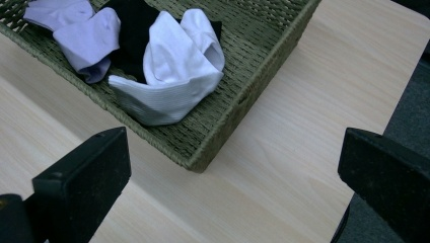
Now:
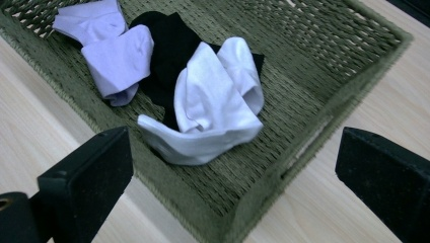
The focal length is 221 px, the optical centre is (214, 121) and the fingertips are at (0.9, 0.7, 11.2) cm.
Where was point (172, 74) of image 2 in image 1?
[140, 47]
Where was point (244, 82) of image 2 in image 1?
[204, 41]
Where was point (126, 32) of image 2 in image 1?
[94, 16]
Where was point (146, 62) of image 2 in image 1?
[114, 36]
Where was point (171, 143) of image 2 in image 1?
[142, 98]
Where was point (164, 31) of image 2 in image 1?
[129, 12]
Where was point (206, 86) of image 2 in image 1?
[168, 44]
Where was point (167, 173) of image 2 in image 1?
[145, 133]
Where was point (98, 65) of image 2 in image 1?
[70, 45]
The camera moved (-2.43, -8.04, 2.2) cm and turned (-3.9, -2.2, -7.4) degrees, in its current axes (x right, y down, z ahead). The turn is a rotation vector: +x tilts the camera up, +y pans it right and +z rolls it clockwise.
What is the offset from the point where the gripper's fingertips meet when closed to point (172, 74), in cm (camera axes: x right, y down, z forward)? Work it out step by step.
Same point in image 1: (140, 47)
Lens distortion: small
Without the rotation = (140, 47) rotated by (3.9, 2.2, 7.4) degrees = (159, 22)
Shift in y = 22 - 74 = -52 px
Pixels from centre = 22 - 121 = -99 px
Depth = (focal length · move down - pixels from centre · move ahead) / shift = (221 · (-8.04) - (-99) · 2.2) / (-52) = (-1776.84 - (-217.8)) / (-52) = -1559.04 / (-52) = 30.0 cm
Right of the camera = (x - centre x) · depth / focal length = (172 - 214) · 30.0 / 221 = -5.7 cm
Down from the camera = (y - centre y) · depth / focal length = (74 - 121) · 30.0 / 221 = -6.4 cm
Offset = (right, down, depth) - fingertips = (-5.7, -6.4, 30.0) - (0.9, 0.7, 11.2) = (-6.6, -7.1, 18.8) cm
Would the fingertips close on that exact spot? no
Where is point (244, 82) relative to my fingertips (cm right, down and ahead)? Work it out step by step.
Same point in image 1: (204, 41)
Lens distortion: small
Without the rotation = (204, 41) rotated by (3.9, 2.2, 7.4) degrees = (224, 23)
Shift in y = 23 - 82 = -59 px
Pixels from centre = 23 - 121 = -98 px
Depth = (focal length · move down - pixels from centre · move ahead) / shift = (221 · (-8.04) - (-98) · 2.2) / (-59) = (-1776.84 - (-215.6)) / (-59) = -1561.24 / (-59) = 26.5 cm
Right of the camera = (x - centre x) · depth / focal length = (244 - 214) · 26.5 / 221 = 3.6 cm
Down from the camera = (y - centre y) · depth / focal length = (82 - 121) · 26.5 / 221 = -4.7 cm
Offset = (right, down, depth) - fingertips = (3.6, -4.7, 26.5) - (0.9, 0.7, 11.2) = (2.7, -5.4, 15.3) cm
Would the fingertips close on that exact spot? no
